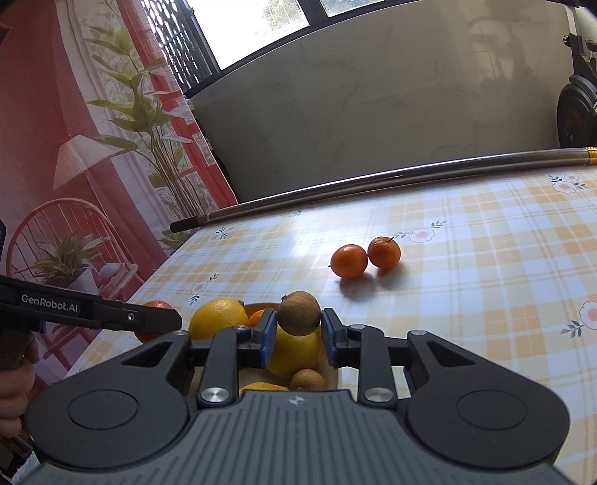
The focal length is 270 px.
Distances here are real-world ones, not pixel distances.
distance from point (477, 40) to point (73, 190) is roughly 169.8 cm
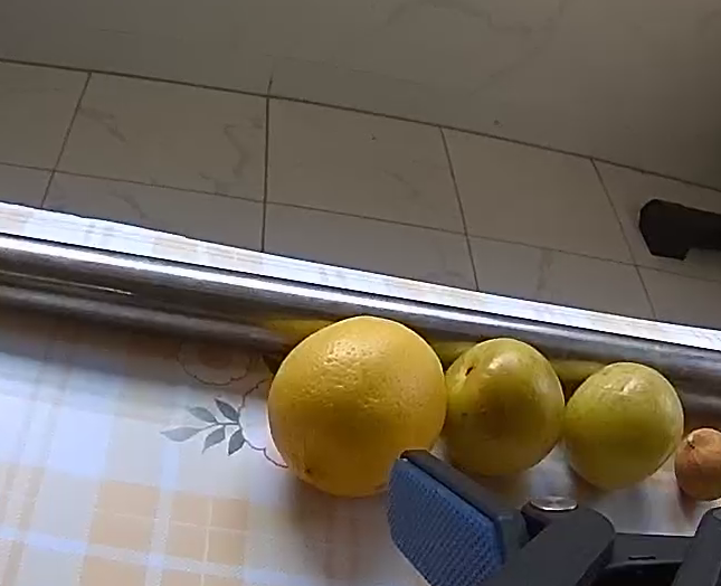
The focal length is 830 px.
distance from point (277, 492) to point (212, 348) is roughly 6.4 cm
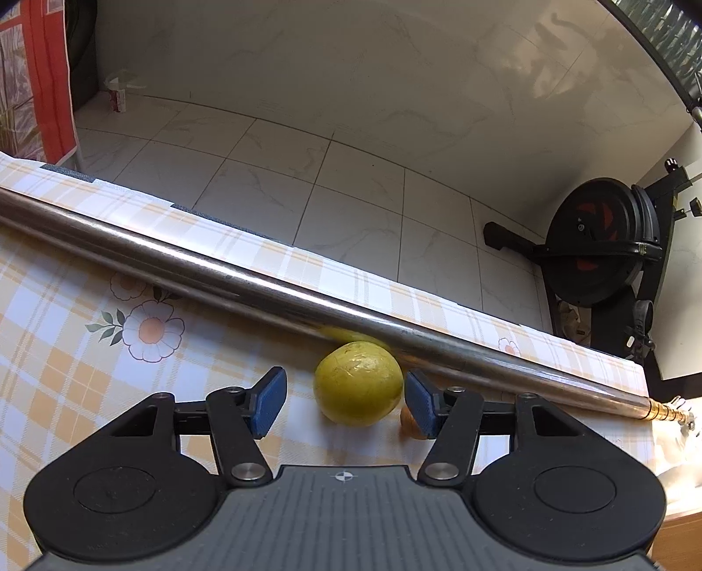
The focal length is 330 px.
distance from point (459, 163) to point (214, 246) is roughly 114.6 cm
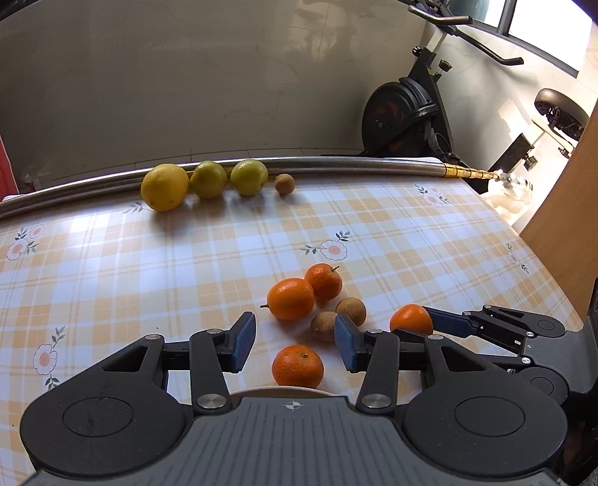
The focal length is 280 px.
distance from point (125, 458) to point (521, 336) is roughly 24.4 cm
